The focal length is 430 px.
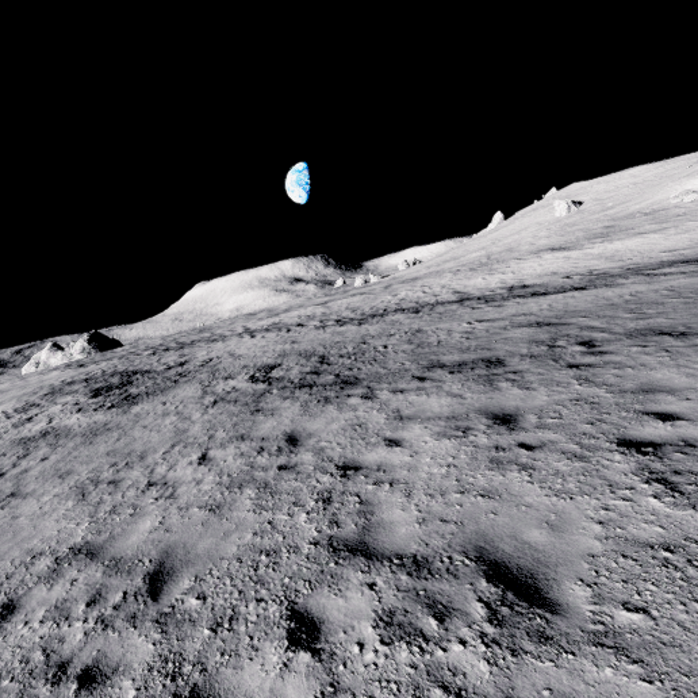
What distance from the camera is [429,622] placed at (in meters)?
3.59

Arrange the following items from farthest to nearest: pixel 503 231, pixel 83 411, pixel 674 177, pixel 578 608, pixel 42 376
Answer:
pixel 503 231 → pixel 42 376 → pixel 674 177 → pixel 83 411 → pixel 578 608

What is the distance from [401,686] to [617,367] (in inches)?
315

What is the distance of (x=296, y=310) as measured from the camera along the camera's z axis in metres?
64.5

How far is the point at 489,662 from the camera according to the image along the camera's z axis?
3115mm

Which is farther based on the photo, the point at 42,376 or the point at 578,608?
the point at 42,376

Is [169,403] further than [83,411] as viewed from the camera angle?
No

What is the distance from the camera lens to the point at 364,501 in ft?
19.2

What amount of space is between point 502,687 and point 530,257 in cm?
4261

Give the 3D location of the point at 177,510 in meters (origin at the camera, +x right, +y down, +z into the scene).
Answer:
(-2.78, 2.64, 6.94)

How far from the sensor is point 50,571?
5.94 meters

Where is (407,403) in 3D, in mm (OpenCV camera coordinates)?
(1325, 1253, 9684)

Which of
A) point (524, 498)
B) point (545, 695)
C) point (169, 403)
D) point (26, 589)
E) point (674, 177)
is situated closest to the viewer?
point (545, 695)

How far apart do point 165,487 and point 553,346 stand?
998 centimetres

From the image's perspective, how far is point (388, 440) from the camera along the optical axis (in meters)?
7.83

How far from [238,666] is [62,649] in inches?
83.8

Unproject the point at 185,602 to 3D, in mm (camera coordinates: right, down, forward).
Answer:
(-1771, 2767, 4601)

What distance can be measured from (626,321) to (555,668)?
39.4ft

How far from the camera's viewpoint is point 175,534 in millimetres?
6160

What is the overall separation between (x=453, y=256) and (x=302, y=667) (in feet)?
253

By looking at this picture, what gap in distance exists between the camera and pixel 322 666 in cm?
341

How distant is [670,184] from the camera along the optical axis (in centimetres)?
4662

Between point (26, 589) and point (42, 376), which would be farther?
point (42, 376)
